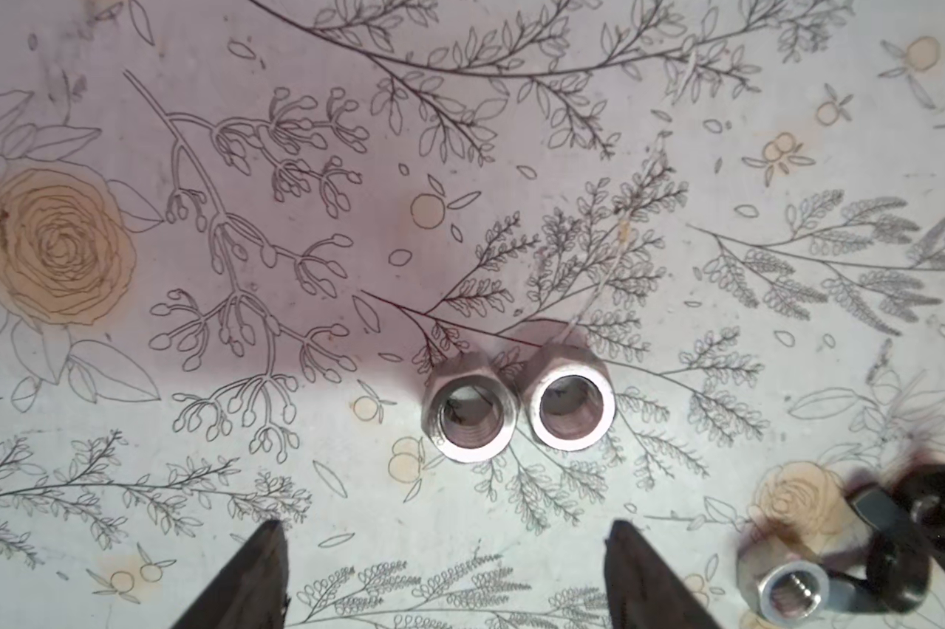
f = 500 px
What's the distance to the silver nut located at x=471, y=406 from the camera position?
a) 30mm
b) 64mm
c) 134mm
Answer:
c
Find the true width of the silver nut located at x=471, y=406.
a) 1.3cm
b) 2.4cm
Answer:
b
